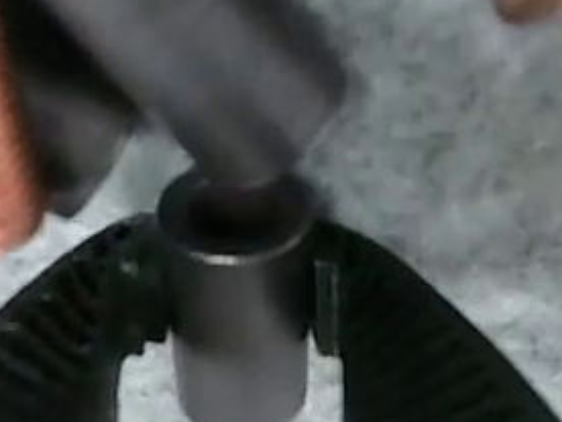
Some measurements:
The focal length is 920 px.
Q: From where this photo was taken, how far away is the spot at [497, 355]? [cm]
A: roughly 9.9 centimetres
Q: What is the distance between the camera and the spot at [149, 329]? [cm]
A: roughly 11.6 centimetres
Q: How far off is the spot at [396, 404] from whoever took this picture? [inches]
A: roughly 3.7 inches
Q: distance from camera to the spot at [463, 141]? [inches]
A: roughly 4.3 inches
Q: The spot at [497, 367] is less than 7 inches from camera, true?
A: yes
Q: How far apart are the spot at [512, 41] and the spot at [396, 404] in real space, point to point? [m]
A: roughly 0.040 metres
